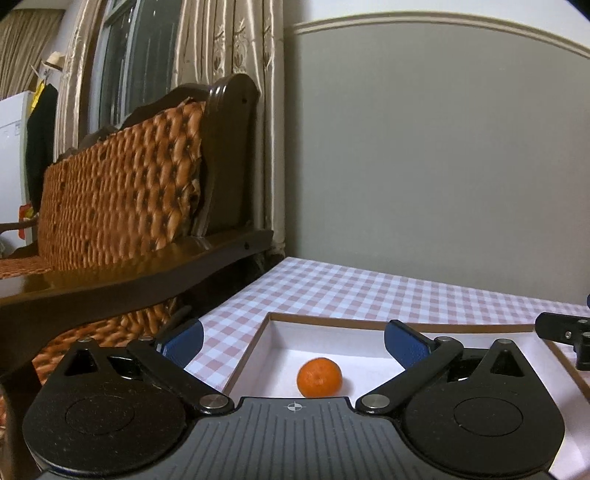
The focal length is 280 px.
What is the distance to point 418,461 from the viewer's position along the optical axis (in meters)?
0.039

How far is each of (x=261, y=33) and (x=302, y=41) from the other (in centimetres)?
9.9

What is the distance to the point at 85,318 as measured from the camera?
0.756ft

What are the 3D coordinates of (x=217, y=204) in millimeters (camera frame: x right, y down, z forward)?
(-146, -92, 497)

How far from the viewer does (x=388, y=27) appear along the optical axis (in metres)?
0.409

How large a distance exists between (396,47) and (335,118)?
0.709 ft

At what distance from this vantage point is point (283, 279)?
494mm

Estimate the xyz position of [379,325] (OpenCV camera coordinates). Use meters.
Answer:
(0.088, 0.074, 0.268)

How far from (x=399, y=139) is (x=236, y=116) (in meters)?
0.328

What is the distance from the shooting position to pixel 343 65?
48.3 cm

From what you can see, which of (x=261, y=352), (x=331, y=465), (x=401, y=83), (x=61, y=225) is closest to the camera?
(x=331, y=465)

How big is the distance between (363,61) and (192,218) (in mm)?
475

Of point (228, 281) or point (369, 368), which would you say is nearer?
point (369, 368)

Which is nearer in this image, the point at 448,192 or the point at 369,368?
the point at 369,368

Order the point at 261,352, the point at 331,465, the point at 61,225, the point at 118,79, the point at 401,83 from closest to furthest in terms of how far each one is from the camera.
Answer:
the point at 331,465 → the point at 261,352 → the point at 401,83 → the point at 61,225 → the point at 118,79

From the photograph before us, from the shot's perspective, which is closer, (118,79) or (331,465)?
(331,465)

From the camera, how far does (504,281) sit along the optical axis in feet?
1.440

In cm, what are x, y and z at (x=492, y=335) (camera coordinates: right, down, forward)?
(22.2, 9.2, 24.2)

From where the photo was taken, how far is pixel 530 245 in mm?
395

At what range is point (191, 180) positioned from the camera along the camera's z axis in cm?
48.1

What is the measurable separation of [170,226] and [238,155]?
0.196 metres

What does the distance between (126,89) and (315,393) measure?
57.57 inches

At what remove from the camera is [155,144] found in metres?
0.528
